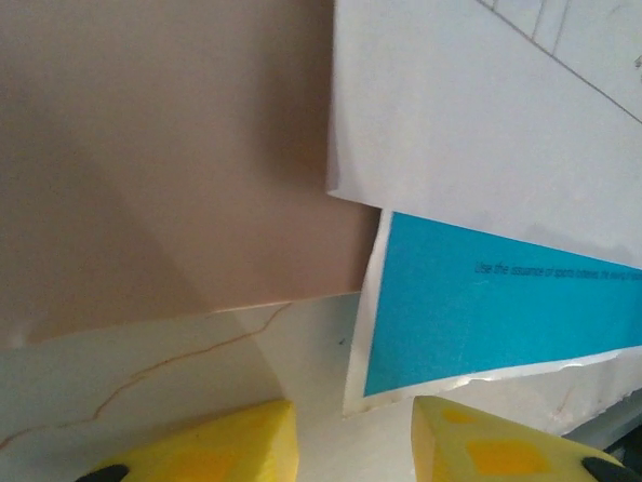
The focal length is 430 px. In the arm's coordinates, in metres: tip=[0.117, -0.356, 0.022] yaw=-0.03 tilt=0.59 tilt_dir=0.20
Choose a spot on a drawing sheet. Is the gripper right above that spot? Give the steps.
Drawing sheet: at (530, 121)
Where the gripper would land: (340, 404)
Offset right in the image ≈ 0.054 m
Offset up in the image ≈ 0.062 m
Image right, in the arm's axes = (cos(yaw), sin(yaw)) = (cos(-0.03), sin(-0.03)) = (1.000, -0.030)
Image up, in the arm's axes = (-sin(yaw), cos(yaw)) = (0.030, 1.000)
Move = offset right × image right + offset up × image up = 0.054 × (1.000, -0.030) + 0.062 × (0.030, 1.000) = (0.056, 0.060) m
New position = tip + move = (0.117, -0.356) + (0.056, 0.060) = (0.173, -0.296) m
Distance to move = √(0.056² + 0.060²) = 0.082 m
Lined up (within 0.02 m)? 0.082 ≥ 0.02, so no
